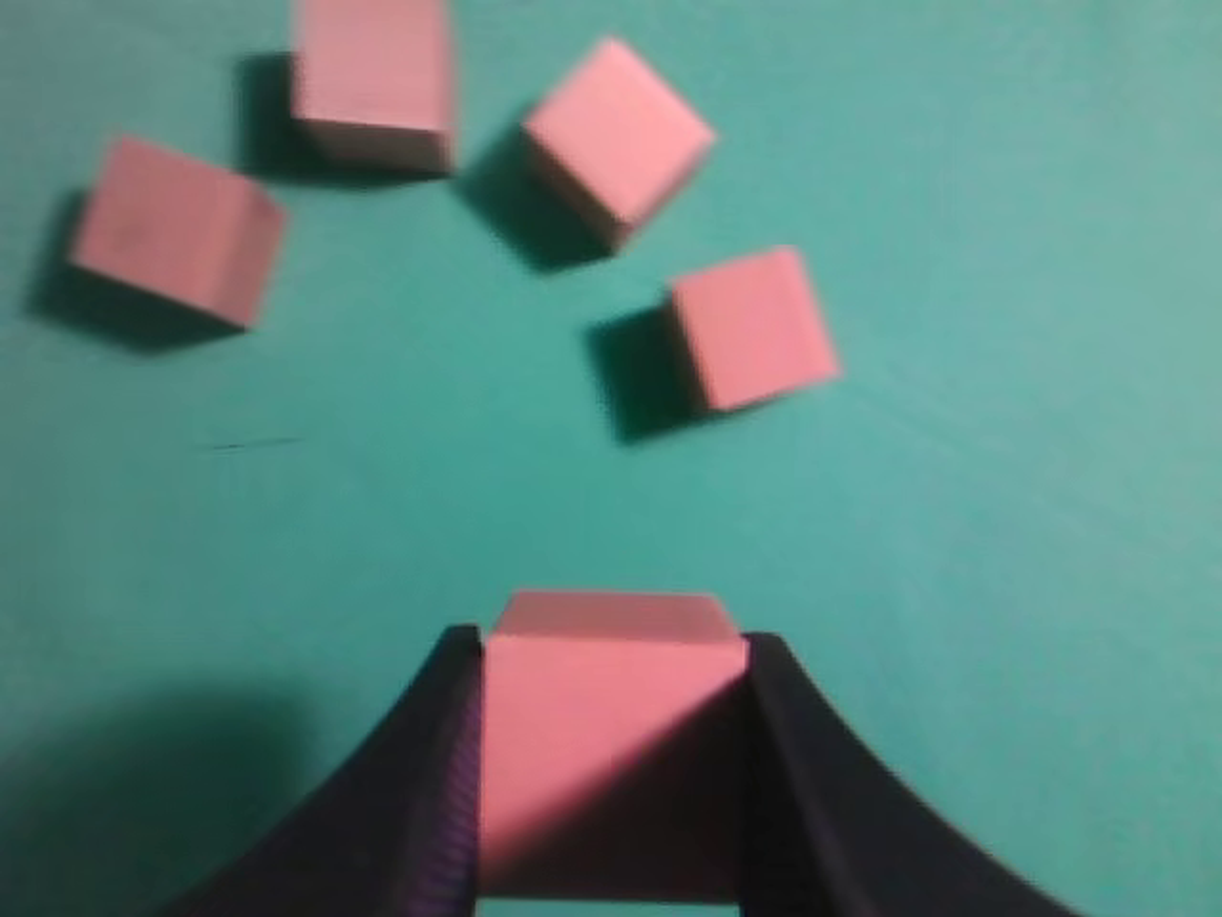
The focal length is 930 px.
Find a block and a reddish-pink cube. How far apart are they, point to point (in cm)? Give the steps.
Block: pixel (176, 228), depth ≈ 19.9 cm
Reddish-pink cube: pixel (613, 702), depth ≈ 10.1 cm
Offset across the image ≈ 11.7 cm
Depth offset = 19.9 - 10.1 = 9.8 cm
Total distance = √(offset across the image² + depth offset²) = √(11.7² + 9.8²) = 15.3 cm
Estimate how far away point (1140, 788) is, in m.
0.245
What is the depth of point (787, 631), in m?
0.241
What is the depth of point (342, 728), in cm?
22.4
